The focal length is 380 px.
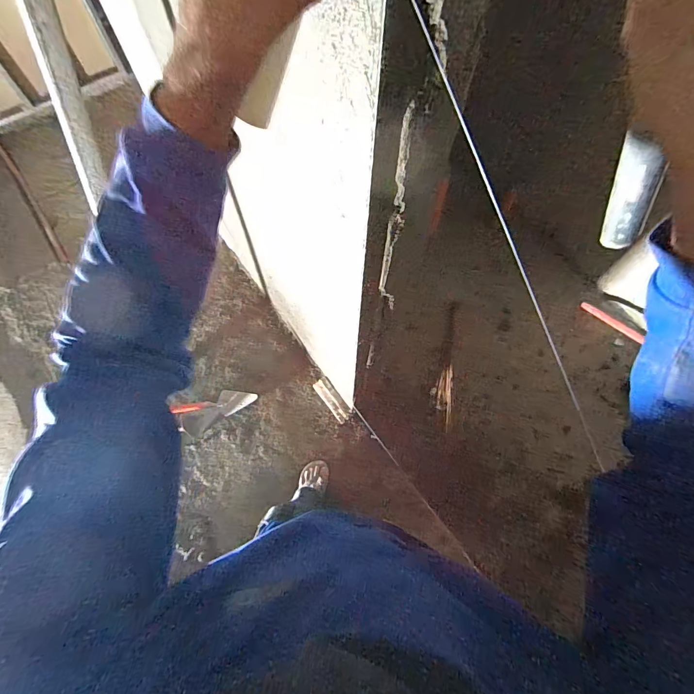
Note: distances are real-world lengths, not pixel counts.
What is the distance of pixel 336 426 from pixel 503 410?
65.8cm

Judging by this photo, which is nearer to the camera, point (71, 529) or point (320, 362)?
point (71, 529)

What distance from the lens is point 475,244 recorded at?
5.215 feet

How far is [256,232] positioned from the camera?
1282 millimetres

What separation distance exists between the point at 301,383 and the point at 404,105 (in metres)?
1.273

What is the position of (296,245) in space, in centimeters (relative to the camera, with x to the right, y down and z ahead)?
(-17.0, -34.0, 128.6)

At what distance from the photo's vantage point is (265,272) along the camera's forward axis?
138.1 cm

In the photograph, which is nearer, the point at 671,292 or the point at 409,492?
the point at 671,292

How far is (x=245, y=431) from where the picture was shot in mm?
1514

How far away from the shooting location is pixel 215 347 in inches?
65.37

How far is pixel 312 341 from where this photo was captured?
148.7 cm

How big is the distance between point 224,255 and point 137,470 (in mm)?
1664

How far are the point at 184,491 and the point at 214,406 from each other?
32.7cm

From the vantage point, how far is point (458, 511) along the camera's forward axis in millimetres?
1461

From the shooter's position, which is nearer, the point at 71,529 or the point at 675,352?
the point at 675,352

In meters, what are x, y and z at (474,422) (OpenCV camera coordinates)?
(0.509, 0.304, 1.536)

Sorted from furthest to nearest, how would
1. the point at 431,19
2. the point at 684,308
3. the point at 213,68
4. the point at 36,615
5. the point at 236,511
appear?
the point at 236,511 → the point at 431,19 → the point at 36,615 → the point at 684,308 → the point at 213,68

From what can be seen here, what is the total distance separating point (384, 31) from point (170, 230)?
0.797 ft

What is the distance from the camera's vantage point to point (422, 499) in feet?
4.624

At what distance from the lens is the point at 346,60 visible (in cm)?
37.4

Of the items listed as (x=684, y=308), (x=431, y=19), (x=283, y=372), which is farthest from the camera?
(x=283, y=372)

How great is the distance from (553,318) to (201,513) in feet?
4.986

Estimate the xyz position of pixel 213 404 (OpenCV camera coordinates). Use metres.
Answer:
(-0.537, 0.230, 1.550)
